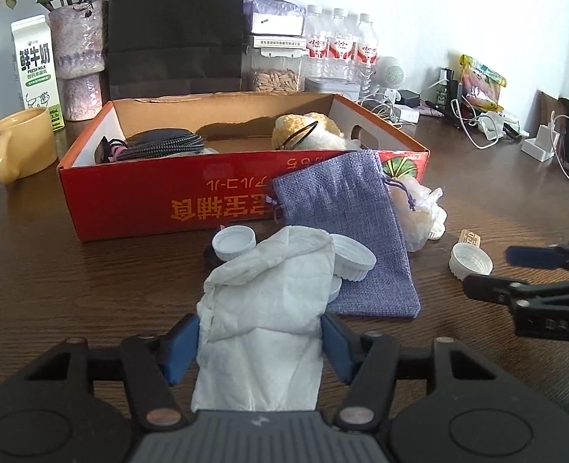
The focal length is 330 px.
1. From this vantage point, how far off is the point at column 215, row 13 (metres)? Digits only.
0.497
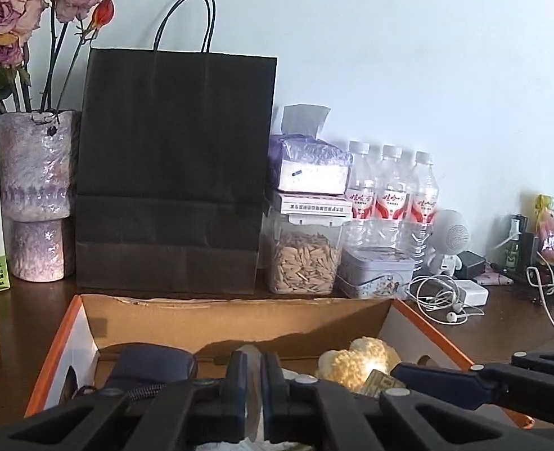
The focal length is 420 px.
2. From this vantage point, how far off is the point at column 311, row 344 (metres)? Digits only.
0.433
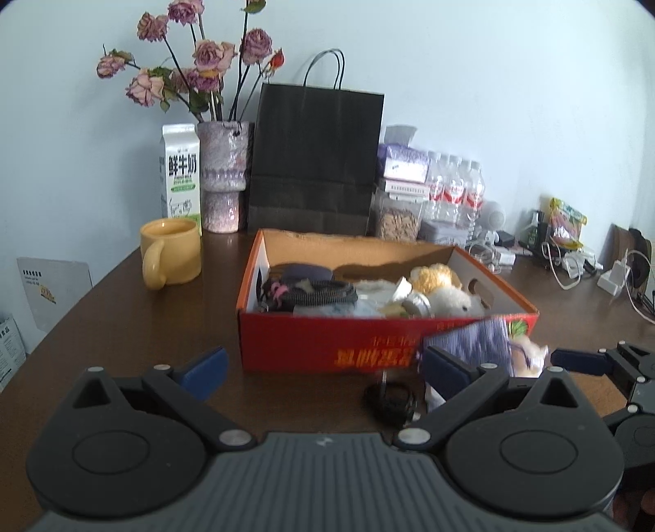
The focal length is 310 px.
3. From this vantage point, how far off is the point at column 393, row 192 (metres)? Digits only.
0.603
